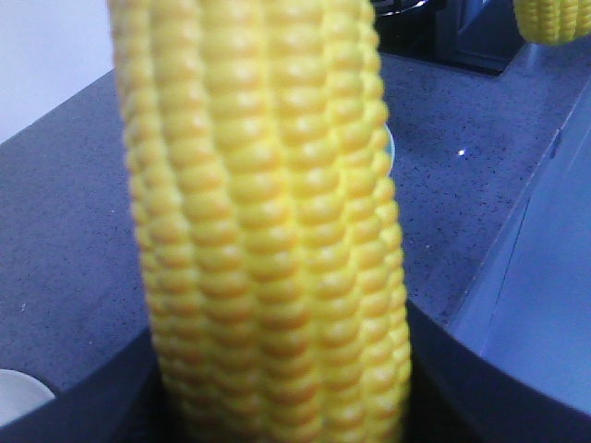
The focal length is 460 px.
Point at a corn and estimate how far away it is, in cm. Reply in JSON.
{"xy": [255, 113], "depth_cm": 7.0}
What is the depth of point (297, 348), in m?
0.075
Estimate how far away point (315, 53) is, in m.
0.071
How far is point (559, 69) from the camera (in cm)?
53.2
